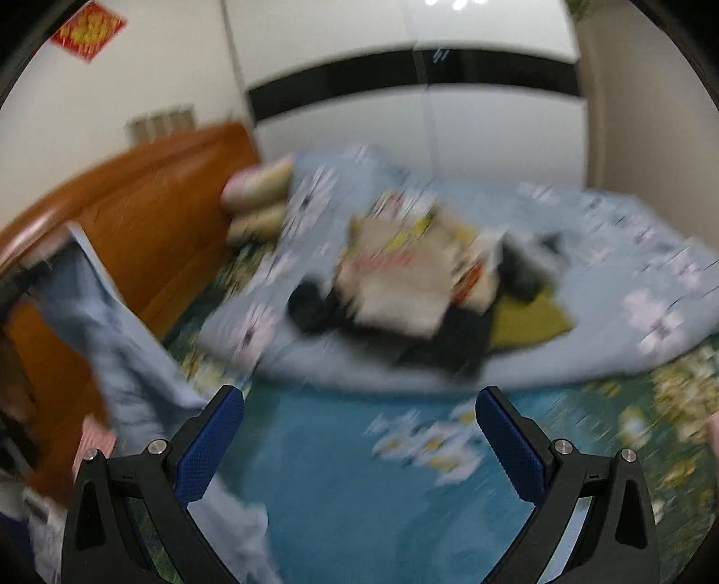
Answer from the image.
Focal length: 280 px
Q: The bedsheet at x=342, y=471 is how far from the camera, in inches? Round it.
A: I'd estimate 15in.
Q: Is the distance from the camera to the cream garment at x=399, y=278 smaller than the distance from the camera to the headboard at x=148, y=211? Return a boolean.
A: True
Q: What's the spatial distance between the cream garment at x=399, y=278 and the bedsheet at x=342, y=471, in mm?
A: 322mm or so.
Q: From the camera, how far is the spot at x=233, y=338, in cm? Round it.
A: Around 57cm.
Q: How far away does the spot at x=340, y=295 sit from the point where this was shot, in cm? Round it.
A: 50cm or so.
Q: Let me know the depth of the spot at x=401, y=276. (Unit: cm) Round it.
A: Close to 42cm.
